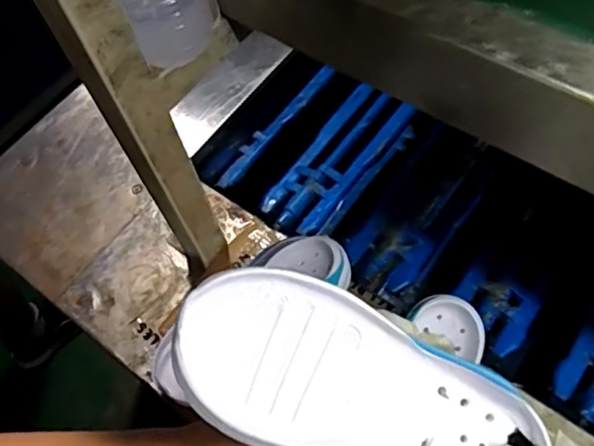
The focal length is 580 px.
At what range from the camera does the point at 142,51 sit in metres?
0.436

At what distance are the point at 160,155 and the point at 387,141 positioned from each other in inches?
15.98

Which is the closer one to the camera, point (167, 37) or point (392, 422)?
point (392, 422)

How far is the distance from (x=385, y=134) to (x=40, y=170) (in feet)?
1.599

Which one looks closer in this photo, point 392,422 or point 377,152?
point 392,422

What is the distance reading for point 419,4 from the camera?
362 mm

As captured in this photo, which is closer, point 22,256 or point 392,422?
point 392,422

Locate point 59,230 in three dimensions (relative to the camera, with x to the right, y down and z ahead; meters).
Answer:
(-0.311, 0.010, 0.759)

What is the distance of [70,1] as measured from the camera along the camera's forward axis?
14.22 inches

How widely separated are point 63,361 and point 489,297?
112.2 cm

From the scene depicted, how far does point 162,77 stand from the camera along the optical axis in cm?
46.5

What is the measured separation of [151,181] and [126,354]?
236mm

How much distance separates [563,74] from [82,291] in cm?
59.2

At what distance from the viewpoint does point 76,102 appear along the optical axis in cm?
85.0

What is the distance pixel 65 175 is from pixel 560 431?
2.239 ft

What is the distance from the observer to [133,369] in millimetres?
656

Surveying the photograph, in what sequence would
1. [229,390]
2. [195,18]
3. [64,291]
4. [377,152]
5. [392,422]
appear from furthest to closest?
[377,152] > [64,291] > [195,18] > [392,422] > [229,390]

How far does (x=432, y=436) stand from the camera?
0.325 m

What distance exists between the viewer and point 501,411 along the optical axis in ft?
1.134

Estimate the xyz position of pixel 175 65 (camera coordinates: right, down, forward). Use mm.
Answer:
(-97, -125, 462)

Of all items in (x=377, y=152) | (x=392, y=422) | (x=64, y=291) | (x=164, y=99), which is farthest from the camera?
(x=377, y=152)

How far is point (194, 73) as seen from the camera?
48.2 cm

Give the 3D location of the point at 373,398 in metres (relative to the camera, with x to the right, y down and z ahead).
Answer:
(0.042, 0.097, 0.320)
